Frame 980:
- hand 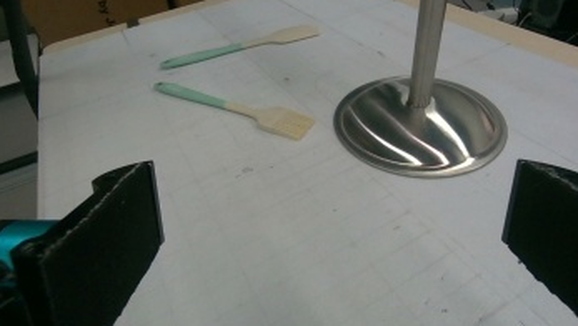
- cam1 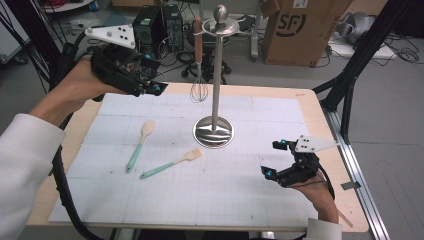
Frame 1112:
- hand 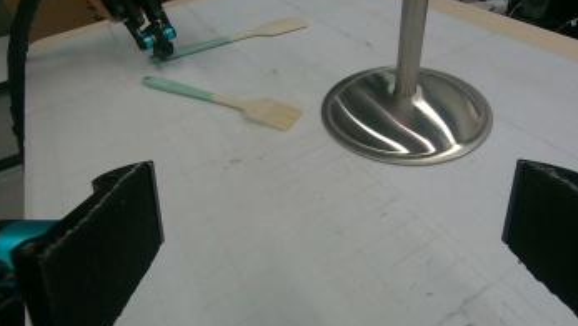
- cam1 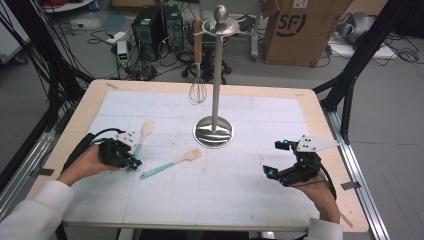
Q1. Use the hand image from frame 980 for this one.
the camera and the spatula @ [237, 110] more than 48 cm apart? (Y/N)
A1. N

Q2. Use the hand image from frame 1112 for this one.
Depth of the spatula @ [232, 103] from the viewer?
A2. 35.9 cm

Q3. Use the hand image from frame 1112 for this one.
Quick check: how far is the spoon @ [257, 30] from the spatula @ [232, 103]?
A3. 17.7 cm

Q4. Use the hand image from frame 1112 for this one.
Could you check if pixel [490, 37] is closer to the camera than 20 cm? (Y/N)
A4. N

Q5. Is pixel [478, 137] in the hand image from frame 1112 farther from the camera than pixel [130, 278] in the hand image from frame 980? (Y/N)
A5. Y

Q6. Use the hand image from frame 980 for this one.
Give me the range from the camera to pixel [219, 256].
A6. 24.3 cm

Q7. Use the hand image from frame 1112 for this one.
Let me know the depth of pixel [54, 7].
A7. 161.4 cm

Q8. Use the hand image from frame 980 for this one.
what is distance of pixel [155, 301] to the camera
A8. 22.4 cm

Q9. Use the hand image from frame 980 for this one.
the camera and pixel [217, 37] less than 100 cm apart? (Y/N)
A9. Y

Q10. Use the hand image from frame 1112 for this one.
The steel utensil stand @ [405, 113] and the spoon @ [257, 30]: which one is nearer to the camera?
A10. the steel utensil stand

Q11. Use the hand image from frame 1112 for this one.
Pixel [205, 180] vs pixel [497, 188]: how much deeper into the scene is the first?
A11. 3.9 cm

